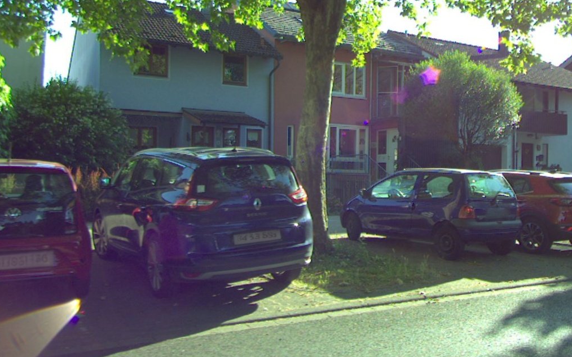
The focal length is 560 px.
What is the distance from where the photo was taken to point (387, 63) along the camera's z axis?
25766 mm

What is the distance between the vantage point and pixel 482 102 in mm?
20134

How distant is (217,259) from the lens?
5763 mm

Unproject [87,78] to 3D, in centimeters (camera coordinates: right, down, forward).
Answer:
(-757, -369, 2113)

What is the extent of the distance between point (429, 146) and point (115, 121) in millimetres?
13177

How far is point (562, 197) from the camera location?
10.0m

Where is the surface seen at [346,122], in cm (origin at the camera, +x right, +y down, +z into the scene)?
(271, -240, 2478)

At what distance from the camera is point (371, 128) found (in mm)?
25574

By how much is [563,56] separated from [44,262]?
43.8m

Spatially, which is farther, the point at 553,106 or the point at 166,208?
the point at 553,106

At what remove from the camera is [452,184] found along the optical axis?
9033 mm

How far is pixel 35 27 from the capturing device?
10402 mm

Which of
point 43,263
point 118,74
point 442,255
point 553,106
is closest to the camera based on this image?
point 43,263

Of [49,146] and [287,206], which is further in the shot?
[49,146]

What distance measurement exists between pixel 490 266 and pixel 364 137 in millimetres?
17104

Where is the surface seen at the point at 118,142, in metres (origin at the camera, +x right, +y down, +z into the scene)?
(-5.44, -1.12, 17.95)

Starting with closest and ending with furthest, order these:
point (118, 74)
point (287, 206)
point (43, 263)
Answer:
point (43, 263) → point (287, 206) → point (118, 74)

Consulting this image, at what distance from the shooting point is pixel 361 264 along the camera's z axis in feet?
25.9

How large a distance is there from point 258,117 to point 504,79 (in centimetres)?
1212

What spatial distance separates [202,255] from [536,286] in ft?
14.1

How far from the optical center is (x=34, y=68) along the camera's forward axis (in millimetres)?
19212

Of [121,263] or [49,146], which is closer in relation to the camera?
[121,263]

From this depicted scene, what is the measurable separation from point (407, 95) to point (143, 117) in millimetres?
10483
